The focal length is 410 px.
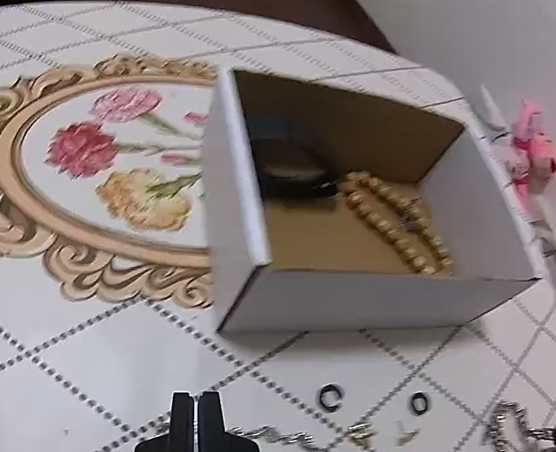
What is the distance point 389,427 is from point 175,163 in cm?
19.6

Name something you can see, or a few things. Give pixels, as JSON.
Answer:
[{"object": "wooden bead string", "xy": [394, 224]}, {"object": "thin silver bracelet", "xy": [277, 437]}]

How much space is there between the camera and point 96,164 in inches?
8.82

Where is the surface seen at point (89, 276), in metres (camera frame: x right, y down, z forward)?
(-0.093, 0.023, 0.185)

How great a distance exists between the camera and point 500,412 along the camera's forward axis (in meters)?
0.230

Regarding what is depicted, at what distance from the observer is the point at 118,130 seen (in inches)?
9.61

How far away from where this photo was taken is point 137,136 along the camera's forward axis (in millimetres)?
246

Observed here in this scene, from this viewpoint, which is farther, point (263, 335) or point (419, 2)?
point (419, 2)

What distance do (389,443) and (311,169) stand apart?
0.173m

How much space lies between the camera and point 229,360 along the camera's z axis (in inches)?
7.35

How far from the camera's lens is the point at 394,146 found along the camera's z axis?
10.68 inches

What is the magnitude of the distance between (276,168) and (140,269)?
11.2 centimetres

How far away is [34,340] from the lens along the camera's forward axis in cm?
15.8

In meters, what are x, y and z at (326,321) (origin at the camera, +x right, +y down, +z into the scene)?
(0.025, 0.047, 0.202)

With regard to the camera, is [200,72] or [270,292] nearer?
[270,292]

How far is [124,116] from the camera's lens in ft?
0.830

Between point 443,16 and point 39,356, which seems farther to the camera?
point 443,16

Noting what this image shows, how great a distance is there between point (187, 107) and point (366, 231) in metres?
0.147
